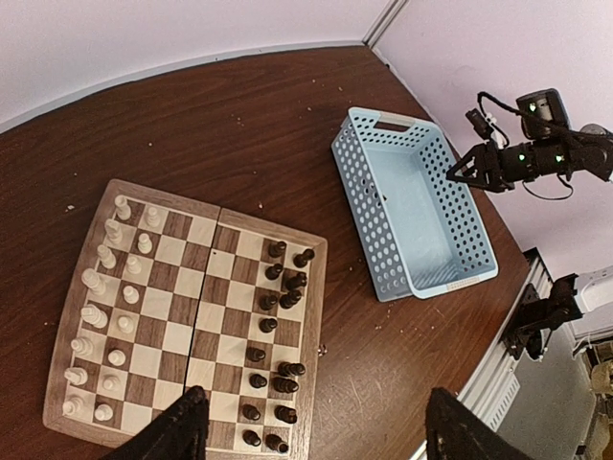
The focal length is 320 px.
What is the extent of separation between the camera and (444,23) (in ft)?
2.01

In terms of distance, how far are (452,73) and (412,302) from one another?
571mm

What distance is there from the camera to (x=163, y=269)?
12.60 inches

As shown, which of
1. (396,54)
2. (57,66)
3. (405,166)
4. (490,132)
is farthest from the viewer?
(396,54)

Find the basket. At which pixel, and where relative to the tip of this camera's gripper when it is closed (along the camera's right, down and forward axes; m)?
(364, 192), offset (0.068, -0.120, 0.353)

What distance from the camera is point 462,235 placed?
0.52m

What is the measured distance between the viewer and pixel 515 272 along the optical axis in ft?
2.07

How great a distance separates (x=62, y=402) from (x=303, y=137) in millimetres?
490

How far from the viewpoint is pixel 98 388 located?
0.25 metres

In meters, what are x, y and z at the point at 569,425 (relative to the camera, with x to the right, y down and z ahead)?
(0.641, 0.466, 0.545)

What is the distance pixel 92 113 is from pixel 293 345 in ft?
1.39

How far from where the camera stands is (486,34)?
1.831ft

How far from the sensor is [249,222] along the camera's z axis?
384 mm

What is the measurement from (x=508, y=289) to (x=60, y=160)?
0.82 metres

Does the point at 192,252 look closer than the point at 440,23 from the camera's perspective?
Yes

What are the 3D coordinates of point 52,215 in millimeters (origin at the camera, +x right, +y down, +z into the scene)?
(-319, -30, 303)

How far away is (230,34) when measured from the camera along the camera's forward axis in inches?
19.60

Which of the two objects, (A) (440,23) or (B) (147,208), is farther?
(A) (440,23)
